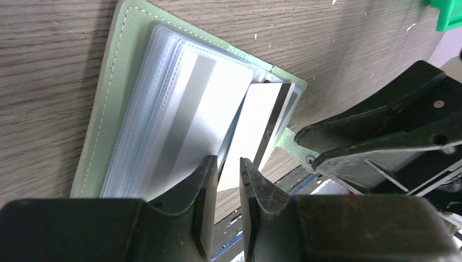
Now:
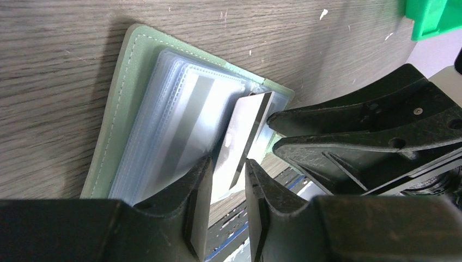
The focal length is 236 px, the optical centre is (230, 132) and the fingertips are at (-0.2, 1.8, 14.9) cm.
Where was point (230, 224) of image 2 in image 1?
[238, 221]
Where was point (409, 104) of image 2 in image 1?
[427, 98]
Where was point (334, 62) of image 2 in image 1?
[349, 52]
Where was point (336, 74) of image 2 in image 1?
[352, 66]
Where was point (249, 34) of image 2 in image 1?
[254, 15]
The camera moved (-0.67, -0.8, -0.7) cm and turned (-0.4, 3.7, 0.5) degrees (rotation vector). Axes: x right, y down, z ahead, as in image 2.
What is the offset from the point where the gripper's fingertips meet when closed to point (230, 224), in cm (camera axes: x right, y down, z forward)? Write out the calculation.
Same point in image 1: (238, 221)
Lens distortion: small
Without the rotation = (238, 221) rotated by (0.4, -3.7, -0.5) degrees = (224, 219)
Shift in x = 224 - 230 = -6 px, too small to triangulate
Estimated depth ~ 27.2 cm
Right of the camera = (x - centre x) * depth / focal length = (230 - 230) * 27.2 / 236 = 0.0 cm
Down from the camera = (y - centre y) * depth / focal length = (224 - 132) * 27.2 / 236 = 10.6 cm
From the fingertips = (right, down, depth) - fingertips = (0.0, 10.6, 27.2) - (-0.2, 1.8, 14.9) = (0.2, 8.8, 12.3) cm
Between the fingers? no
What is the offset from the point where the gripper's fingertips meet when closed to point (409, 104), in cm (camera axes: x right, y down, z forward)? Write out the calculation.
Same point in image 1: (427, 98)
Lens distortion: small
Without the rotation = (427, 98) rotated by (0.4, -3.7, -0.5) degrees = (402, 96)
Shift in y = 96 - 104 = -8 px, too small to triangulate
Estimated depth ~ 17.9 cm
Right of the camera = (x - centre x) * depth / focal length = (409 - 230) * 17.9 / 236 = 13.6 cm
Down from the camera = (y - centre y) * depth / focal length = (104 - 132) * 17.9 / 236 = -2.1 cm
From the fingertips = (right, down, depth) - fingertips = (13.6, -2.1, 17.9) - (-0.2, 1.8, 14.9) = (13.8, -3.9, 3.0) cm
Between the fingers? no
